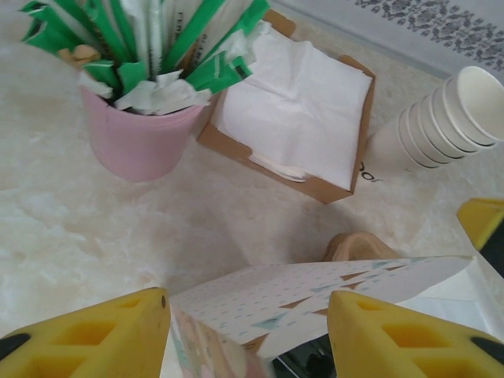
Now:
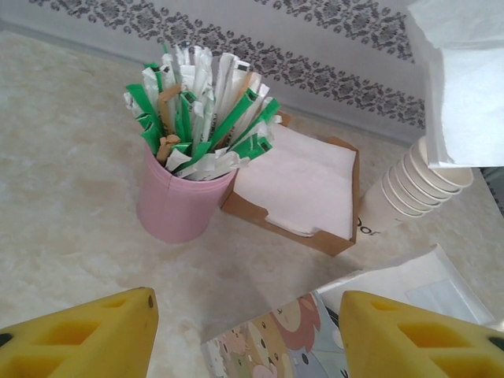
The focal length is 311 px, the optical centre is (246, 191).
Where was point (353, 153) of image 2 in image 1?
[369, 79]
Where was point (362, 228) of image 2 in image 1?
[364, 174]
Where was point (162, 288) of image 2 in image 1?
[120, 234]
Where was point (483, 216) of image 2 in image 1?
[502, 164]
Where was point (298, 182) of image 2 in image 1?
[295, 113]
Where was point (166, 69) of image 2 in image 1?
out of view
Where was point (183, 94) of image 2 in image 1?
out of view
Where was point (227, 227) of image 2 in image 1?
[204, 164]
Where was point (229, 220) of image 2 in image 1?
[206, 156]
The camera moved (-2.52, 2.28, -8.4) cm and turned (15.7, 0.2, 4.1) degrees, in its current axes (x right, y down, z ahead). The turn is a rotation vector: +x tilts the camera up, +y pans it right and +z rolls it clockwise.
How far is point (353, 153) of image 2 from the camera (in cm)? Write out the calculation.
Same point in image 1: (369, 79)
Lens distortion: small
Corrected for the turn = (369, 79) rotated by (-15.7, -0.2, -4.1) degrees = (356, 161)
Parallax in y = 161 − 153 = 8 px, too small to triangulate
Depth ≈ 58.4 cm
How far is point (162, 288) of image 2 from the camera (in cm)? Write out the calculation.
Same point in image 1: (120, 234)
Lens distortion: small
Corrected for the turn = (120, 234) rotated by (-15.7, -0.2, -4.1) degrees = (115, 337)
Parallax in y = 337 − 288 = 49 px
Pixels from centre = 337 − 191 = 146 px
Depth = (focal length × move down − pixels from centre × move ahead) ÷ parallax = (311 × 2.28 − 146 × (-8.4)) ÷ 49 = (709.08 − (-1226.4)) ÷ 49 = 1935.48 ÷ 49 = 39.5 cm
